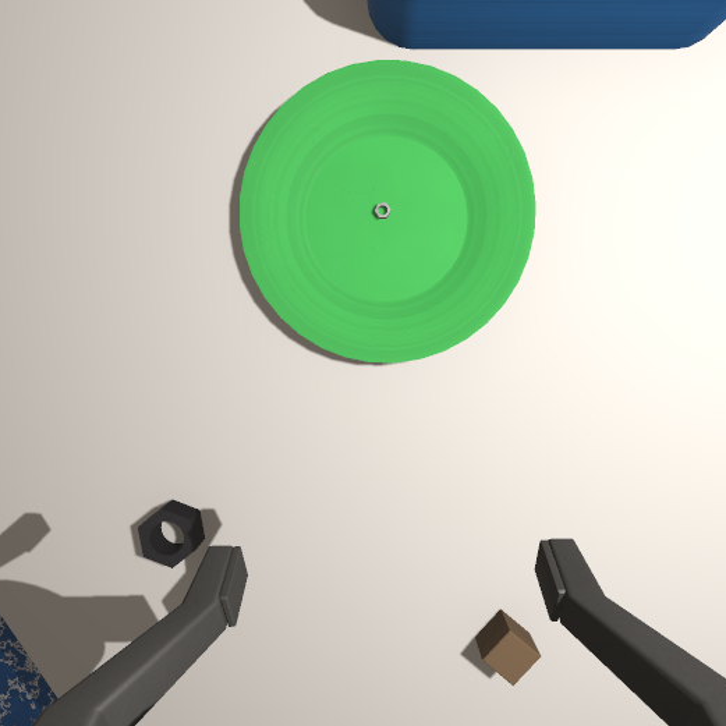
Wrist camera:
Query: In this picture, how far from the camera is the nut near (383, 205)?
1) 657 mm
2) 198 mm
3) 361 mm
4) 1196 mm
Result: 3
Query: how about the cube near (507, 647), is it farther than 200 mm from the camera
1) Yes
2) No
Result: 1
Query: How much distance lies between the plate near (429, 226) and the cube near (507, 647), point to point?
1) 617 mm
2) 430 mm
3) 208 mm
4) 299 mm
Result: 4
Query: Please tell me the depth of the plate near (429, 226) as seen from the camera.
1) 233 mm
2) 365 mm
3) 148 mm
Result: 2
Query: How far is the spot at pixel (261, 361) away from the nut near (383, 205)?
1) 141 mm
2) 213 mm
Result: 1
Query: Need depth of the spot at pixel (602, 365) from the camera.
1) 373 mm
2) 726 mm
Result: 1
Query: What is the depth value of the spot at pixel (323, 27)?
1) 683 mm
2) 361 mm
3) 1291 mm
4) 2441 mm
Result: 2
